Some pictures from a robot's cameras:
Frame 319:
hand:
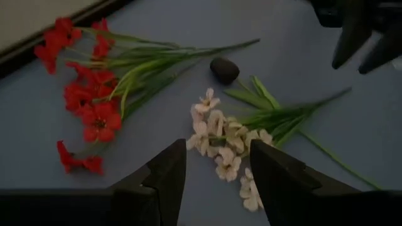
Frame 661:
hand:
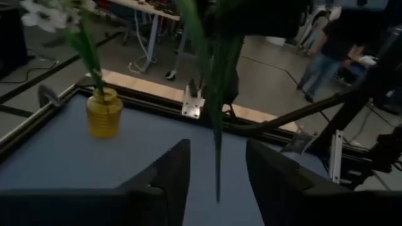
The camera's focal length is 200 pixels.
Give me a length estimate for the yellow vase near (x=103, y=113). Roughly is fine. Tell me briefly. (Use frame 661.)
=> 11 cm end to end.
